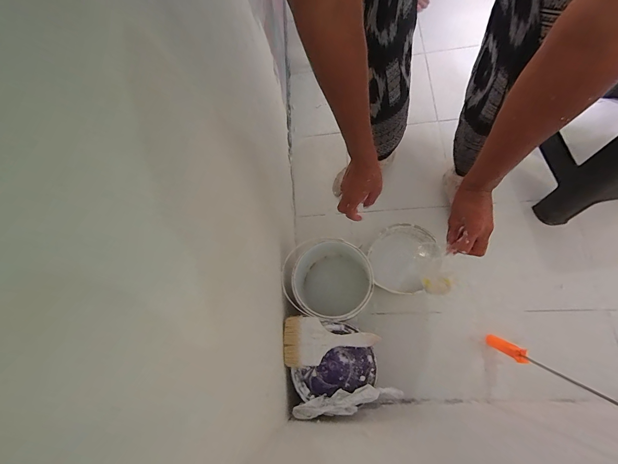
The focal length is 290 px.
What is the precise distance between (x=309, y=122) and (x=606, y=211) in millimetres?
939

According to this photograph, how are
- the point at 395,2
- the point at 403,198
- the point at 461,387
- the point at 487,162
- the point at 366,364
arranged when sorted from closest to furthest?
the point at 487,162, the point at 395,2, the point at 366,364, the point at 461,387, the point at 403,198

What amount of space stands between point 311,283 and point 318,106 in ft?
2.119

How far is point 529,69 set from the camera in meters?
0.352

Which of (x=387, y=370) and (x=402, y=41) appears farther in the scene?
(x=387, y=370)

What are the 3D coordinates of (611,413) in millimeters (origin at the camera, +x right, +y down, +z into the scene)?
(561, 336, 542)

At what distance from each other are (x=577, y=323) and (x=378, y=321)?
0.488m

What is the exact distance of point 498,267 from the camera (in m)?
0.788

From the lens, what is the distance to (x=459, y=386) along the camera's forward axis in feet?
2.332

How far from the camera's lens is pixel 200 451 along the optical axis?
17.34 inches

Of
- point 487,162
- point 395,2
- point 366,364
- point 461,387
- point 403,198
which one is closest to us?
point 487,162

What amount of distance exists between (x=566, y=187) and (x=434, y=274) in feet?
1.245

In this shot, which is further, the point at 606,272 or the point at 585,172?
the point at 606,272

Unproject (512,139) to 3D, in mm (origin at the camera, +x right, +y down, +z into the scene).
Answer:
(282, -128, 405)

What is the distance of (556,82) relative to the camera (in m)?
0.327

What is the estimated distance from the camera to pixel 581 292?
76.0cm

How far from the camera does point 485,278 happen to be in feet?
2.581

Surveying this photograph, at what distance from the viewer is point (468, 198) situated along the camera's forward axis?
1.569ft

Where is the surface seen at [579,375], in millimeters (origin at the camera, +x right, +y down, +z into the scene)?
(629, 335, 680)

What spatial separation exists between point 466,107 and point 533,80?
1.233ft

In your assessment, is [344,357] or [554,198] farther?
[554,198]

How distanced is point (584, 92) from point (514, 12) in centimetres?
26.8

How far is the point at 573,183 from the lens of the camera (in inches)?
27.22
